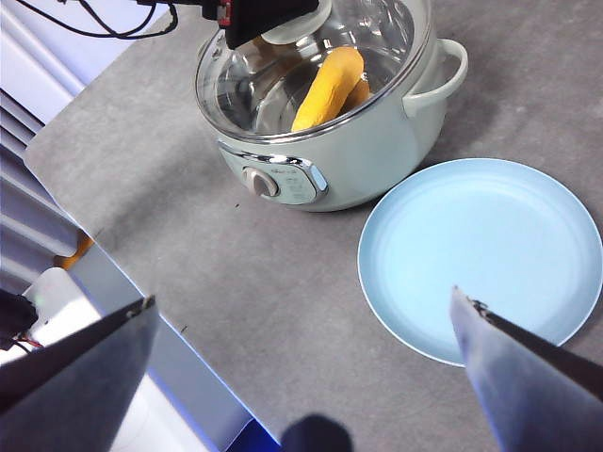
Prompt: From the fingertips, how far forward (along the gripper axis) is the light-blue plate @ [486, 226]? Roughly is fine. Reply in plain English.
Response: Ignoring sideways offset, the light-blue plate is ahead of the fingertips along the gripper's pointing direction by 256 millimetres.

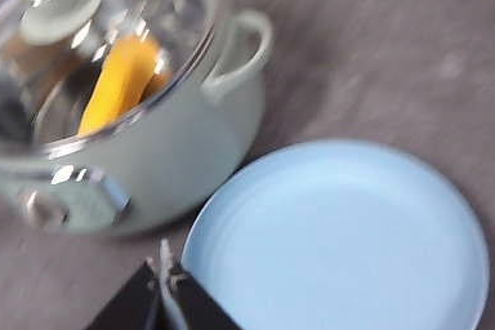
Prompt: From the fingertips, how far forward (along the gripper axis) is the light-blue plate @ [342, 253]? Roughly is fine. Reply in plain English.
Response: Ignoring sideways offset, the light-blue plate is ahead of the fingertips along the gripper's pointing direction by 245 millimetres.

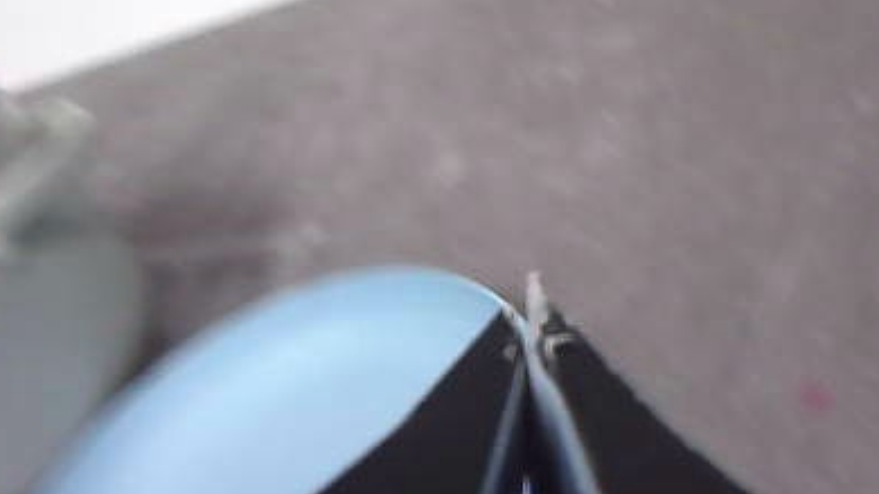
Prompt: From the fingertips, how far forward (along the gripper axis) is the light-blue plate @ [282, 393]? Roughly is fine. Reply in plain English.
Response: Ignoring sideways offset, the light-blue plate is ahead of the fingertips along the gripper's pointing direction by 217 millimetres.

